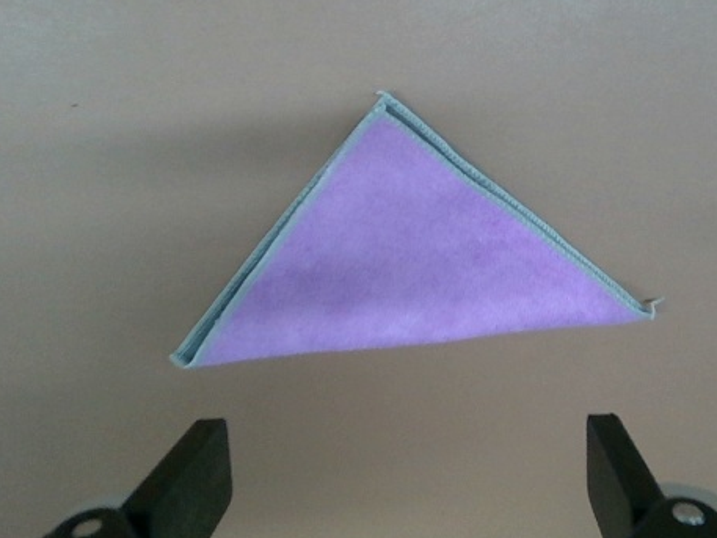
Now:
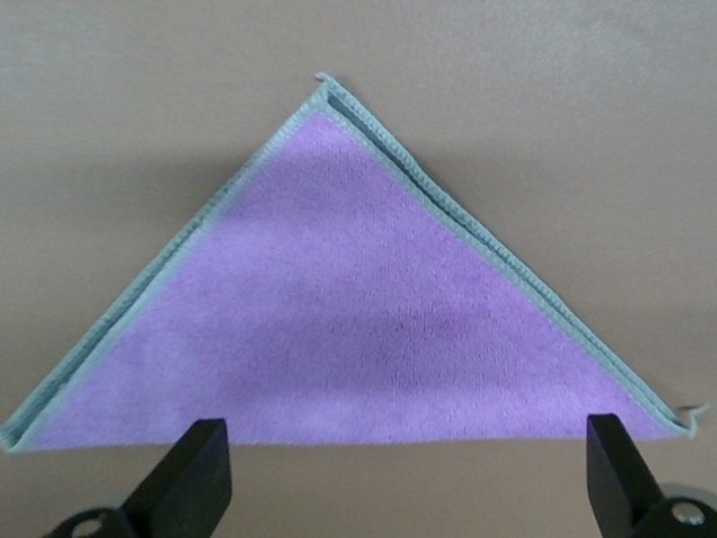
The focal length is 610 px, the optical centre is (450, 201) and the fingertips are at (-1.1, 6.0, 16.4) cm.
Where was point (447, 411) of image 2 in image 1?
[484, 315]
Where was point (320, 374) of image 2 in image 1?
[394, 297]
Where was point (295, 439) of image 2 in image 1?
[379, 344]
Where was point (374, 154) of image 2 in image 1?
[420, 143]
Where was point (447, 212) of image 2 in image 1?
[474, 179]
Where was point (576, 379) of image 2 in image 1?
[570, 286]
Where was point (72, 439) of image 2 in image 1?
[227, 356]
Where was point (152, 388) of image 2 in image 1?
[278, 317]
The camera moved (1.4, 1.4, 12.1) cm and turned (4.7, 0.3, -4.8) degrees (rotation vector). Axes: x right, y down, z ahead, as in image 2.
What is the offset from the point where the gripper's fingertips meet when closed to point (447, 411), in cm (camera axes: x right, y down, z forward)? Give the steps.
Same point in image 1: (484, 315)
Lens distortion: small
Without the rotation = (484, 315) rotated by (-4.7, -0.3, 4.8) degrees = (469, 370)
Parallax in y = 370 - 411 = -41 px
Pixels from centre = 370 - 201 = 169 px
Depth = (focal length * move down - pixels from centre * move ahead) / parallax = (610 * 1.4 - 169 * 12.1) / (-41) = (854 - 2044.9) / (-41) = -1190.9 / (-41) = 29.0 cm
Right of the camera = (x - centre x) * depth / focal length = (447 - 450) * 29.0 / 610 = -0.1 cm
Down from the camera = (y - centre y) * depth / focal length = (411 - 201) * 29.0 / 610 = 10.0 cm
From the fingertips = (right, down, depth) - fingertips = (-0.1, 10.0, 29.0) - (-1.1, 6.0, 16.4) = (1.0, 4.0, 12.6) cm
Between the fingers? no
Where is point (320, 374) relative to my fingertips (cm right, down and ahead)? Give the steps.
Same point in image 1: (394, 297)
Lens distortion: small
Without the rotation = (394, 297) rotated by (-4.7, -0.3, 4.8) degrees = (380, 344)
Parallax in x = 380 - 320 = 60 px
Pixels from centre = 380 - 450 = -70 px
Depth = (focal length * move right - pixels from centre * move ahead) / parallax = (610 * 1.4 - (-70) * 12.1) / 60 = (854 - (-847)) / 60 = 1701 / 60 = 28.4 cm
Right of the camera = (x - centre x) * depth / focal length = (320 - 450) * 28.4 / 610 = -6.1 cm
Down from the camera = (y - centre y) * depth / focal length = (374 - 201) * 28.4 / 610 = 8.1 cm
From the fingertips = (right, down, depth) - fingertips = (-6.1, 8.1, 28.4) - (-1.1, 6.0, 16.4) = (-5.0, 2.1, 12.0) cm
Between the fingers? no
